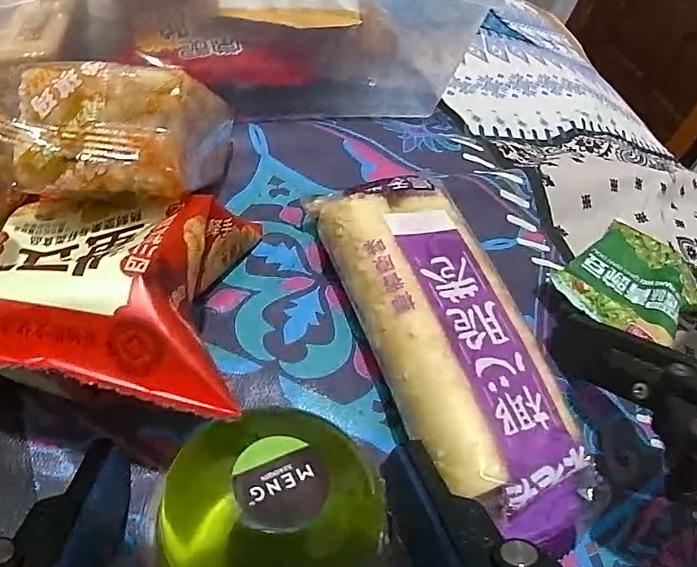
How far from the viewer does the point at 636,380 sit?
0.12 m

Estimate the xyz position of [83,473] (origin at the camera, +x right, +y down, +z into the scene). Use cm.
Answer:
(-5.0, 3.6, 8.5)

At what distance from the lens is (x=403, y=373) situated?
0.12m

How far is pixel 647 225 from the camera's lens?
0.709 ft

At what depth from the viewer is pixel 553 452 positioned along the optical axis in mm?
111

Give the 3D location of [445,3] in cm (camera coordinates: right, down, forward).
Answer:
(4.1, -10.8, 17.8)

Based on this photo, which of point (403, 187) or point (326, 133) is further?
point (326, 133)

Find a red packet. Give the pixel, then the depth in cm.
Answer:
[84, 297], 8.4 cm

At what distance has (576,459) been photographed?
4.38 inches

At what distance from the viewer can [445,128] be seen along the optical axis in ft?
0.75

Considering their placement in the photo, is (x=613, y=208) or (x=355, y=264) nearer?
(x=355, y=264)

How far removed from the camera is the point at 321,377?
0.13 m

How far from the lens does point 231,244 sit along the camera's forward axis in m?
0.14

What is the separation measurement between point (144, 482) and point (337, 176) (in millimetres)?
125

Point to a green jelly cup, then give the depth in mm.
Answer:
(269, 525), 79 mm

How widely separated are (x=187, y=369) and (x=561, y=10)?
7.661 ft

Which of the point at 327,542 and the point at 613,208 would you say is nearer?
the point at 327,542

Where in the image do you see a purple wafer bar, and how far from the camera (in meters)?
[454,356], 0.121 meters

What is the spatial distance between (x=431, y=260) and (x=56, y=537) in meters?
0.11

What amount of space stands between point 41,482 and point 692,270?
0.27 m
